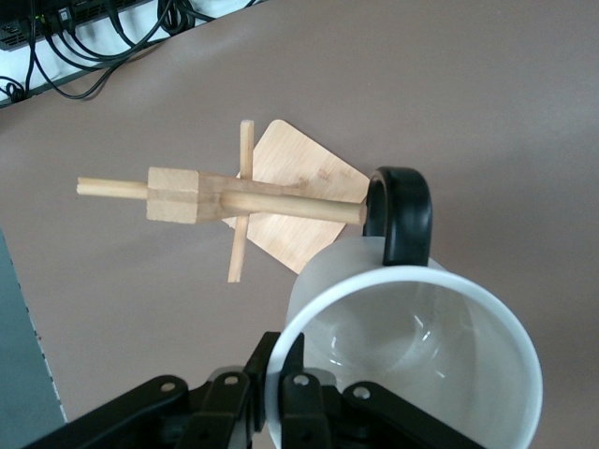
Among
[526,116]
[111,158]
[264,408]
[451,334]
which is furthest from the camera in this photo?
[111,158]

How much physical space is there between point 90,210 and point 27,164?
0.125 metres

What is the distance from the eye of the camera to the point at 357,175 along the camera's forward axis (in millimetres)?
477

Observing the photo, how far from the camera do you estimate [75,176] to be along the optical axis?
54.3 cm

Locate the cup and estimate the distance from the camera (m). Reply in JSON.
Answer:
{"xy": [412, 354], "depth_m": 0.199}

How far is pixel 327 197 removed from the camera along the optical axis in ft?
1.587

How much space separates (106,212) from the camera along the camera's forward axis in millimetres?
541

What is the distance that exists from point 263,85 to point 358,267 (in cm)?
42.6

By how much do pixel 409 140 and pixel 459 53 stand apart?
0.124 meters

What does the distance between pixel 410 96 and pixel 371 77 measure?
2.26 inches

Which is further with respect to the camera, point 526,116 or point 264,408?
point 526,116

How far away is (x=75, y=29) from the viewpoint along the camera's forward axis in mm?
542

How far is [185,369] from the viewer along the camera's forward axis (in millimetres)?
544

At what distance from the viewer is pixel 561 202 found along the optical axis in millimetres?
456

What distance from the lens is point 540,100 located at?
1.476ft

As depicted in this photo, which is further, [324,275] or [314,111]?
[314,111]

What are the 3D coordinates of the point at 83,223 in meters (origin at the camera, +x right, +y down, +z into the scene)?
(-0.332, -0.008, 0.547)

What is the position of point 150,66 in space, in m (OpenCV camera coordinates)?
(-0.217, -0.231, 0.514)
